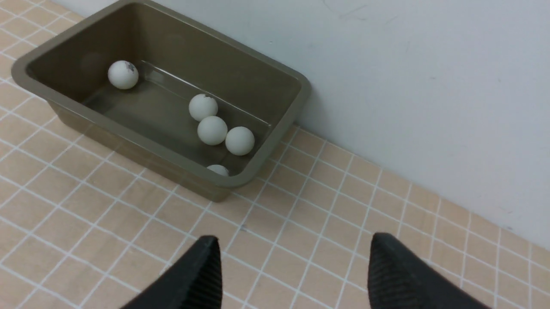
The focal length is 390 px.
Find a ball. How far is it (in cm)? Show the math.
Location: (212, 127)
Endpoints: (202, 120), (222, 141)
Apparent size = sqrt((222 - 202)^2 + (141 - 120)^2) = 29 px
True size: about 4.0 cm
Depth = focal length * true size / apparent size = 390 * 4.0 / 29 = 53.8 cm
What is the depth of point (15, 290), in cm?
38.1
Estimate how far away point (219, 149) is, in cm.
55.1
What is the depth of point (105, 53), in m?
0.559
